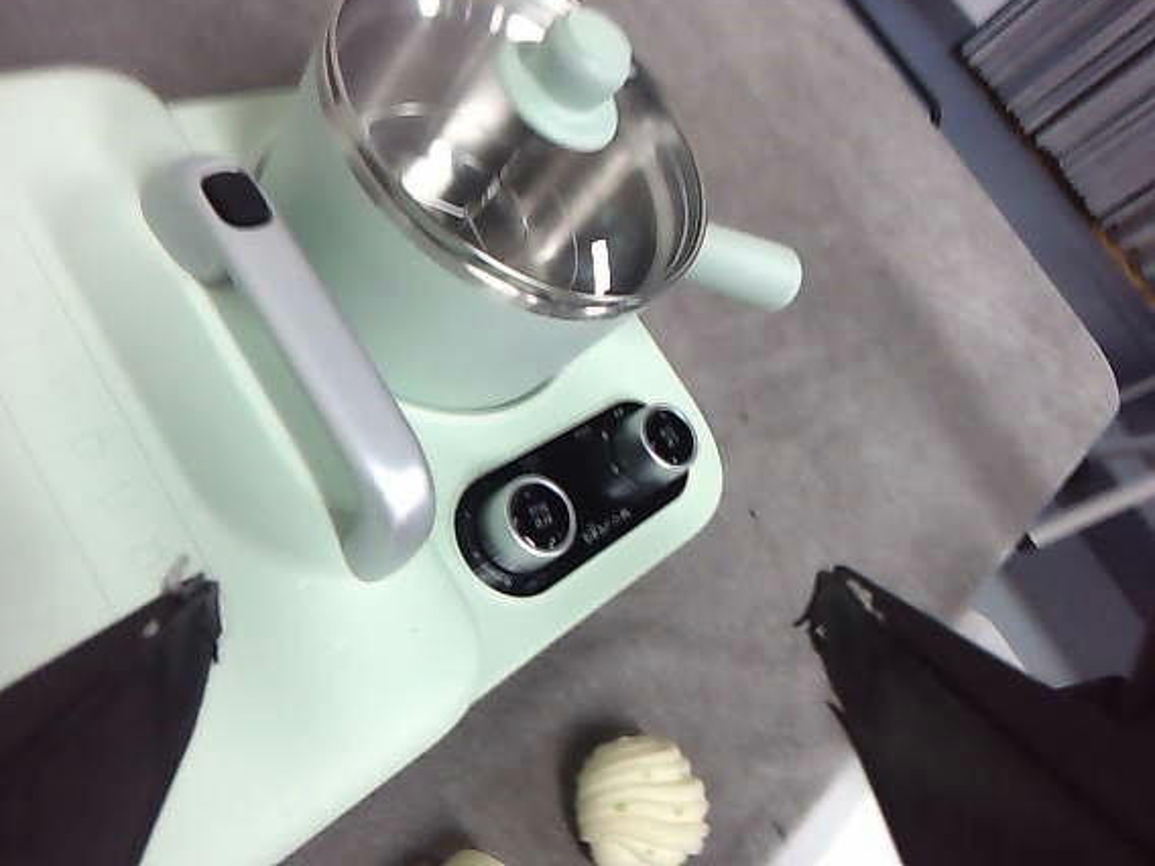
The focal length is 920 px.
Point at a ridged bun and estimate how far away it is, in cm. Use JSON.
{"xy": [645, 797], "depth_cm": 36.5}
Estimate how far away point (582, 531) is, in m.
0.372
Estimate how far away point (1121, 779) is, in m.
0.073
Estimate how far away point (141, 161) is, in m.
0.310
